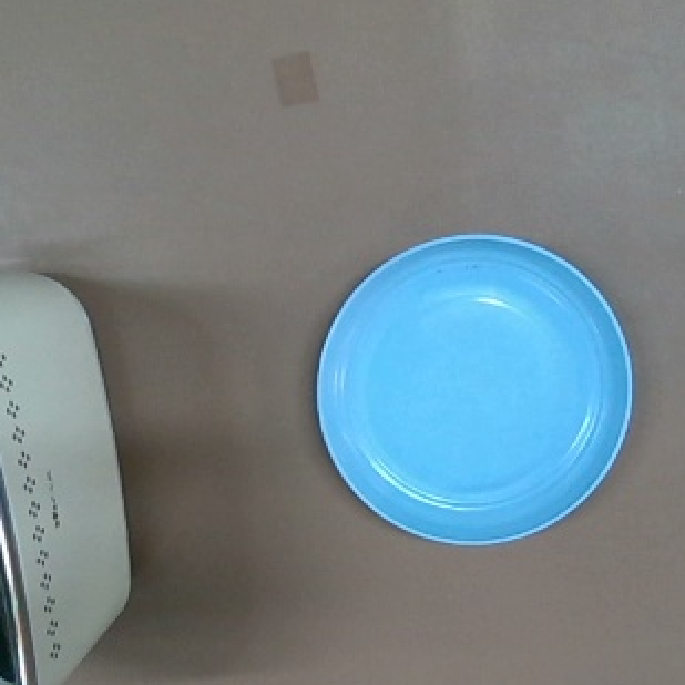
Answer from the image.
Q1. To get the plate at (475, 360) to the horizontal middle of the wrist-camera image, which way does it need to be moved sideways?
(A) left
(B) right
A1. A

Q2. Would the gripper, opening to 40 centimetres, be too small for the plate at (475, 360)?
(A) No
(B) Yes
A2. A

